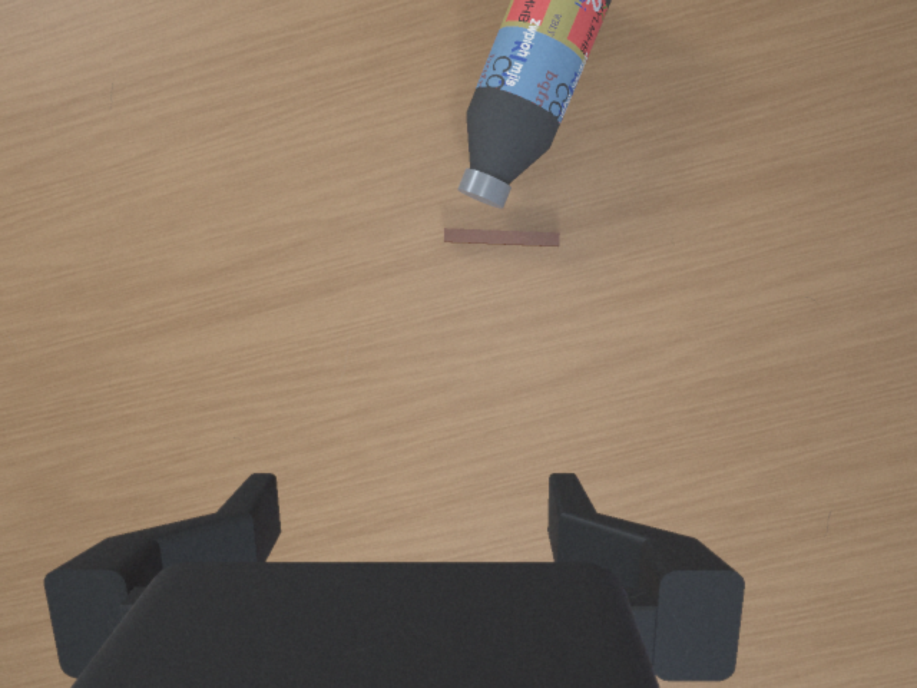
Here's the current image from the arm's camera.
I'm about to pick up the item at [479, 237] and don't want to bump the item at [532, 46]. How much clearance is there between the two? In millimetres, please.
15 mm
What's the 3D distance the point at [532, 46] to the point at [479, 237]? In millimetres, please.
115 mm
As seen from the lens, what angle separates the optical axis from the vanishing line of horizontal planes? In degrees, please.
84 degrees
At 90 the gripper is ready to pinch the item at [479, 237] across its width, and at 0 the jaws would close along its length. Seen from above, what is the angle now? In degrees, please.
3 degrees
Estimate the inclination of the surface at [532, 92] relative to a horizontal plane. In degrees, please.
13 degrees
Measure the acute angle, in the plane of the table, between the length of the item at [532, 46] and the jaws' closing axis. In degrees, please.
67 degrees
